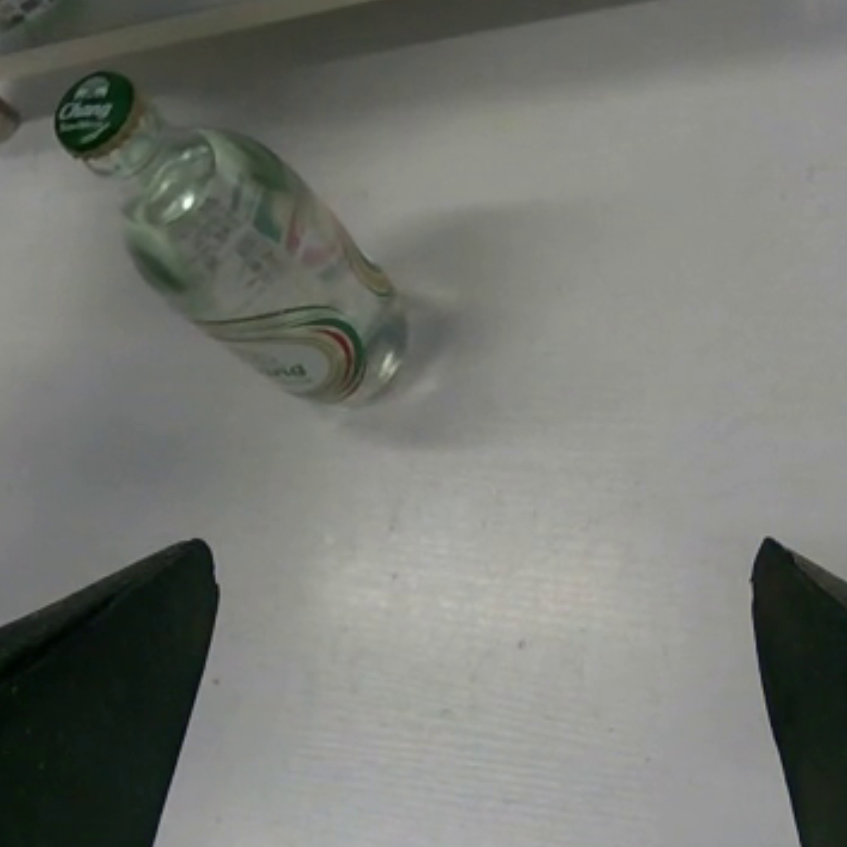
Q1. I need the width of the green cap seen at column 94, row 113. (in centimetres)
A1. 2.6

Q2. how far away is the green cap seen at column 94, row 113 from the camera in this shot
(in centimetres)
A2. 26.6

